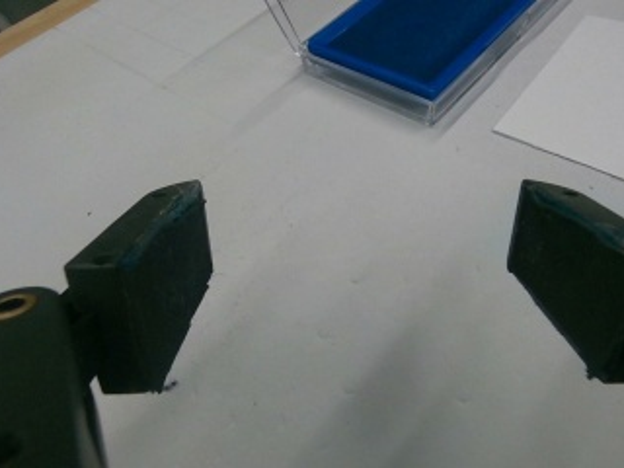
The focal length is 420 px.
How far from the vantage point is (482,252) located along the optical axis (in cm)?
15.5

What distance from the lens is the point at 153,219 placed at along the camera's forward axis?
0.088 metres

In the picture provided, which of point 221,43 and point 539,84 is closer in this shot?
point 539,84

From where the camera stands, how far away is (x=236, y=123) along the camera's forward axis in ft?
0.741

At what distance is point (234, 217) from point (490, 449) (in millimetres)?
131

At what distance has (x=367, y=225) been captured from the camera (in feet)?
0.566

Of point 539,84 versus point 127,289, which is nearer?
point 127,289

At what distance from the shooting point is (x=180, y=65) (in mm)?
270

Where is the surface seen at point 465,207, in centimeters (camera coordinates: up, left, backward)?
(1.1, -6.2, -16.8)

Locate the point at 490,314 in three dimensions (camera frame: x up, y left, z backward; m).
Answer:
(-0.028, -0.061, -0.141)

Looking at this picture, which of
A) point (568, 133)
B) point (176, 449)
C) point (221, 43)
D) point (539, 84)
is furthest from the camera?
point (221, 43)

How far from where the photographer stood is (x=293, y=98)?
0.751ft

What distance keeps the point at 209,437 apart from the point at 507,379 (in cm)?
9.7

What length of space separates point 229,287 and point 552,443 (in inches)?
4.75

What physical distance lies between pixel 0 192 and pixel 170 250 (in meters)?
0.197

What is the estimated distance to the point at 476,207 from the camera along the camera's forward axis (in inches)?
6.56

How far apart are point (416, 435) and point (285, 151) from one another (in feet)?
0.451

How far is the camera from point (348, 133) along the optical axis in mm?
205

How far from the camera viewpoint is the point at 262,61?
255 mm

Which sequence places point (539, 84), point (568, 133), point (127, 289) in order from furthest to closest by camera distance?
point (539, 84) → point (568, 133) → point (127, 289)

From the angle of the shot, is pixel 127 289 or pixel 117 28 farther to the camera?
pixel 117 28

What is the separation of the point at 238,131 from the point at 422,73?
0.316 ft

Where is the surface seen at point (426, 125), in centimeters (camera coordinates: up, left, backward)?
(5.1, -5.4, -19.7)
